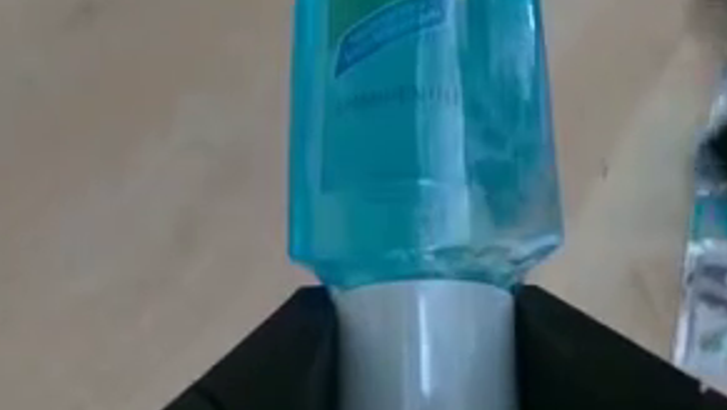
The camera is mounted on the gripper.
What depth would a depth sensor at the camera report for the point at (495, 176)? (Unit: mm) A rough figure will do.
102 millimeters
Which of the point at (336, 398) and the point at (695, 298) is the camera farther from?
the point at (695, 298)
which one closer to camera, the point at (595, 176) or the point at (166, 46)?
the point at (166, 46)
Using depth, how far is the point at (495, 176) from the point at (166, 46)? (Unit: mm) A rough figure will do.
110 millimeters
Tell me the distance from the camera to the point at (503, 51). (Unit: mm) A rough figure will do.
107 millimeters
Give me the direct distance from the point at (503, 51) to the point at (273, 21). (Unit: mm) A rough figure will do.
111 millimeters
